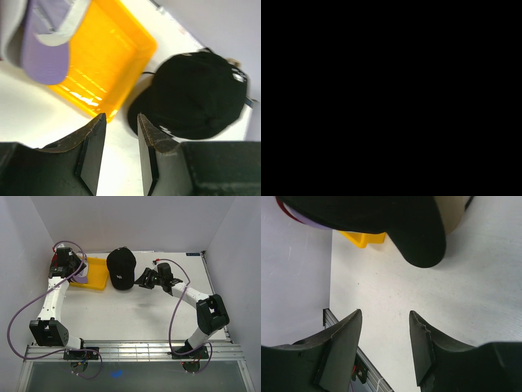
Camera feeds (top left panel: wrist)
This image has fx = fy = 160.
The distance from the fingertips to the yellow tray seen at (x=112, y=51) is 30.5 centimetres.
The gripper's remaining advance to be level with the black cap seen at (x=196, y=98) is 8.7 centimetres.
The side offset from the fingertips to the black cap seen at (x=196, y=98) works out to 11.8 centimetres to the right.
